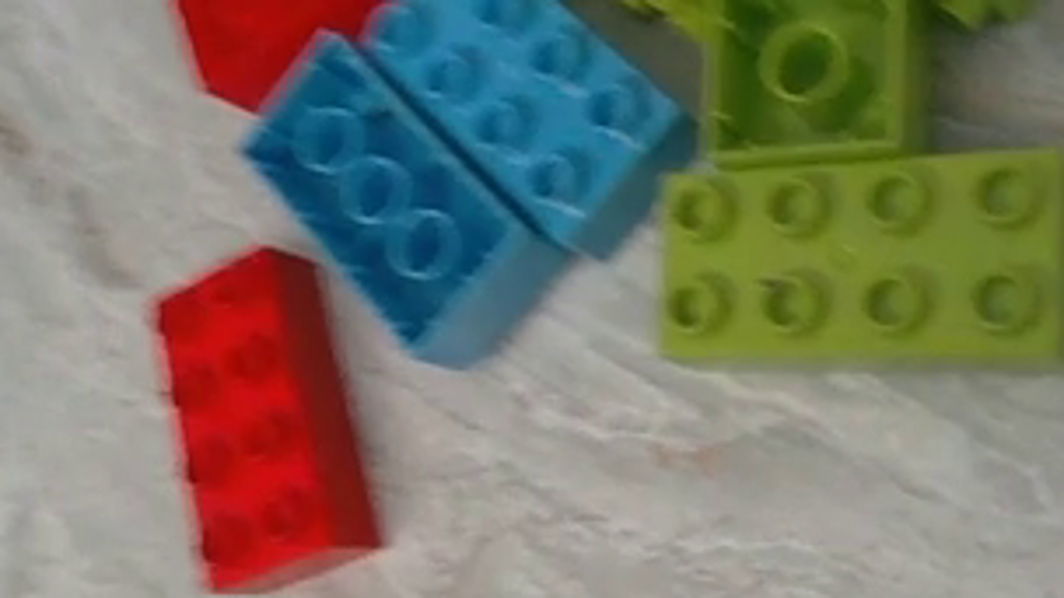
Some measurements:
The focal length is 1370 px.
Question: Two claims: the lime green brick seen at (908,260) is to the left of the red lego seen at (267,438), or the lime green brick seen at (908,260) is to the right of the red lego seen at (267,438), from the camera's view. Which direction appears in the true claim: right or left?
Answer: Right

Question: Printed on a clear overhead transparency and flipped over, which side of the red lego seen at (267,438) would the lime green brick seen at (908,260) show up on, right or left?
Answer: Left

